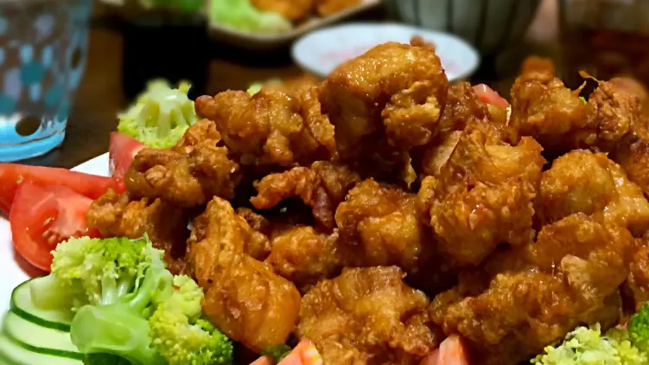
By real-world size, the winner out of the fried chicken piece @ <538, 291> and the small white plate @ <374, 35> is the small white plate.
